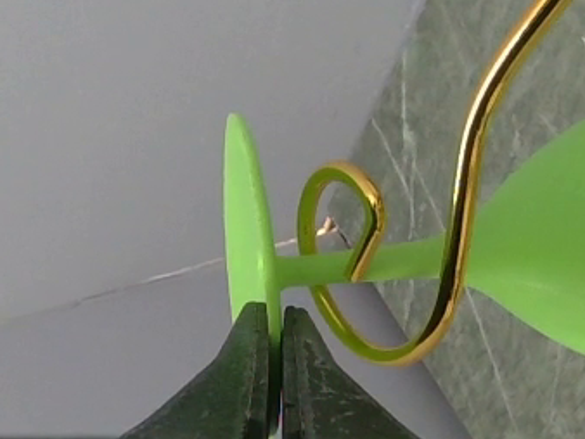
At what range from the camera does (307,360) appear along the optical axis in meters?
0.11

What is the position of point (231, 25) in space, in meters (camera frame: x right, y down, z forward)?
(-0.038, -0.119, 0.417)

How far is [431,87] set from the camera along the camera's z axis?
1.600 ft

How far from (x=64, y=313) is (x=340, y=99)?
0.28 meters

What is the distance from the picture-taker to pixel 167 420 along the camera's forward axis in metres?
0.09

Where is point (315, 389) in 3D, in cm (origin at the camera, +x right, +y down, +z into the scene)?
(0.3, 2.4, 9.5)

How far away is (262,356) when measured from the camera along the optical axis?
4.34 inches

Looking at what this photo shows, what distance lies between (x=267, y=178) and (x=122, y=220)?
12.4cm

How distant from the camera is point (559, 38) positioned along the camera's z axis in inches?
15.37

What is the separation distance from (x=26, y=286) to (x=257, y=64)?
239 mm

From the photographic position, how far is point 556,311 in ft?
0.48

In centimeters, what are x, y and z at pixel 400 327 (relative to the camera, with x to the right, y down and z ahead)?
(9.2, 9.2, 57.9)

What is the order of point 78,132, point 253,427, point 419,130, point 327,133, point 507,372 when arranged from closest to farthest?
point 253,427
point 78,132
point 507,372
point 419,130
point 327,133

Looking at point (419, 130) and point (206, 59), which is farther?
point (419, 130)

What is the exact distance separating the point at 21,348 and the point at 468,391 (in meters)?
0.34

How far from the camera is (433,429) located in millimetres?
556

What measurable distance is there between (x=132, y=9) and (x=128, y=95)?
0.200 feet

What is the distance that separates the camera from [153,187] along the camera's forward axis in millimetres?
497

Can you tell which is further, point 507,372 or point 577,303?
point 507,372

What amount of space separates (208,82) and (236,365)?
0.36 metres

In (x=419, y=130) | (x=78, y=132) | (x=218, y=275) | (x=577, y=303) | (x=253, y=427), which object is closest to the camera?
(x=253, y=427)

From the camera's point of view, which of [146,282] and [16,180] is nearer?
[16,180]

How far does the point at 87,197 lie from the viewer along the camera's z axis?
47.0 centimetres
